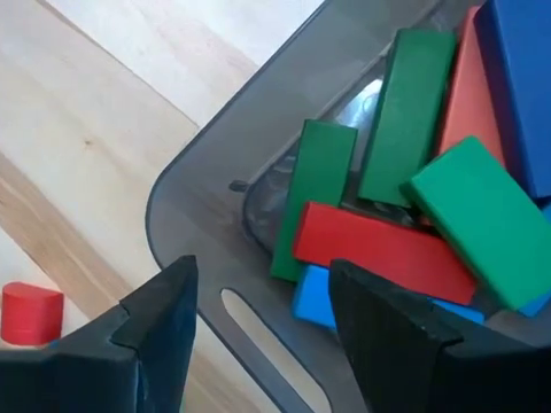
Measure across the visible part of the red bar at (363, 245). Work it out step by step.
True span ~ 7.3 cm
Opposite edges: (298, 228), (471, 275)
Span in the image = sqrt((471 - 298)**2 + (275 - 228)**2) = 179 px
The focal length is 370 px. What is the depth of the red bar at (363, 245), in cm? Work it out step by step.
Distance = focal length * true span / span in the image = 370 * 7.3 / 179 = 15.1 cm
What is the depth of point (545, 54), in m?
0.13
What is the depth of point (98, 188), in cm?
22.1
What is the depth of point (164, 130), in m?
0.21
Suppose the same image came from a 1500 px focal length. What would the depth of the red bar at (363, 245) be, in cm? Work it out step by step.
Distance = focal length * true span / span in the image = 1500 * 7.3 / 179 = 61.2 cm
